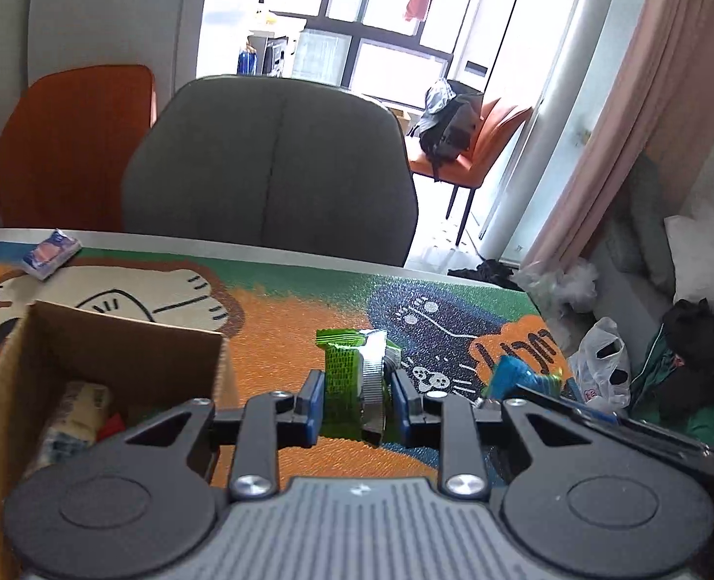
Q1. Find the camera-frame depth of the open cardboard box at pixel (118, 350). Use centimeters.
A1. 20.2 centimeters

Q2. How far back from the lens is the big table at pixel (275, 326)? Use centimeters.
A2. 35.4 centimeters

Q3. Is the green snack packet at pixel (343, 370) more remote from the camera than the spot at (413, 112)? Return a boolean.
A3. False

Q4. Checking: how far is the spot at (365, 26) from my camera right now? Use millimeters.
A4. 2374 millimeters

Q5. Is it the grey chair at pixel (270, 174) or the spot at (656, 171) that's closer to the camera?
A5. The grey chair at pixel (270, 174)

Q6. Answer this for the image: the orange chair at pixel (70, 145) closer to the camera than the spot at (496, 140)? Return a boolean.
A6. True

